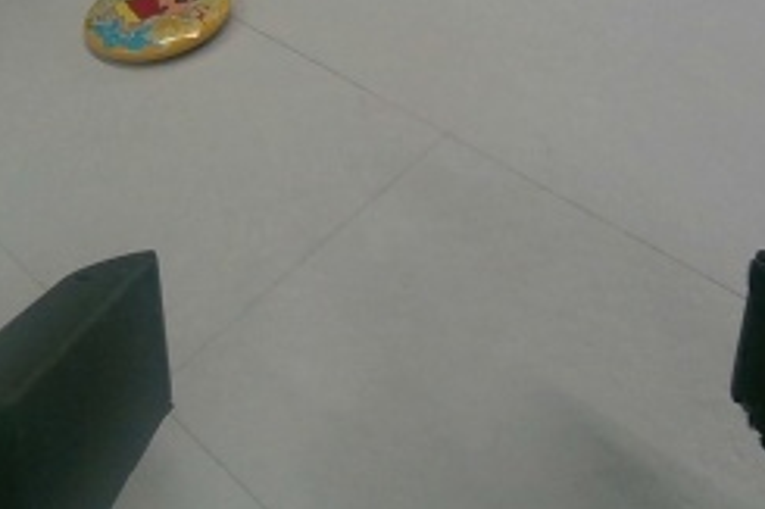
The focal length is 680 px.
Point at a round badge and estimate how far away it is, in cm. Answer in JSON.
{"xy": [157, 17], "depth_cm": 19.5}
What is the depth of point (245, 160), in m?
0.170
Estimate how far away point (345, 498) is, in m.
0.120
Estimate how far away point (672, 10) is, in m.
0.201
